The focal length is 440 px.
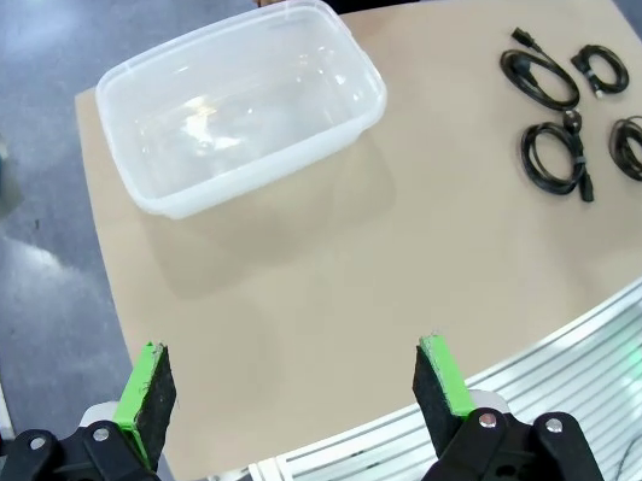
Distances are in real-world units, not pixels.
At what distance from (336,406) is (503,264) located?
1.015ft

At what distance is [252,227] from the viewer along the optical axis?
57.6cm

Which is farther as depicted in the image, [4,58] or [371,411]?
[4,58]

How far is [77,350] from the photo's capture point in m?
1.337

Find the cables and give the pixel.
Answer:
(552, 156)

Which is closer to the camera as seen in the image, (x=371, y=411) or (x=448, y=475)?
(x=448, y=475)

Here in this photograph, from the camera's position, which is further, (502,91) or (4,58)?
(4,58)

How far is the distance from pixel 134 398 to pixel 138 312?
0.466m

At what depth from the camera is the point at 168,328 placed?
0.532m

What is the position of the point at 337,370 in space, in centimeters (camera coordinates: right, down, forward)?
(2.2, 16.6, 54.1)

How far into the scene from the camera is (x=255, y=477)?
2.076 feet

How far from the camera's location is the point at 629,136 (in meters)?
0.686

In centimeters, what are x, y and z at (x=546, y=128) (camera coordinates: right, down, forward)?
(37.8, -18.5, 64.8)

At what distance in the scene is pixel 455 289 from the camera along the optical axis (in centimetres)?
58.2

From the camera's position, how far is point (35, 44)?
163.7cm

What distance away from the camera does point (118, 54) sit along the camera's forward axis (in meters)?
1.647

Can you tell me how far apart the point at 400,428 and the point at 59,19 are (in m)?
2.226

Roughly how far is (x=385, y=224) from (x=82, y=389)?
1.277 m
